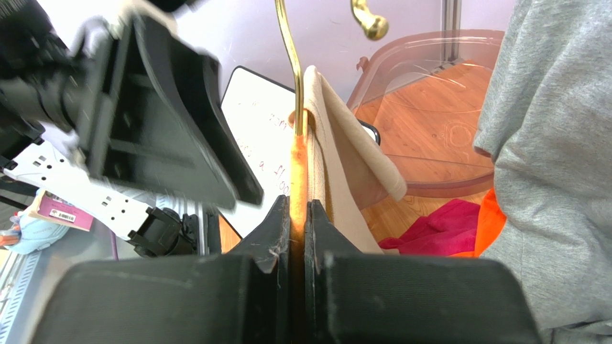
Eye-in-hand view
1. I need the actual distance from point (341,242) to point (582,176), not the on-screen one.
298mm
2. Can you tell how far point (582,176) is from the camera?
271mm
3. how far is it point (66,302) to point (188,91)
207mm
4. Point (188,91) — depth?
218mm
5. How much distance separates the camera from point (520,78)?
271mm
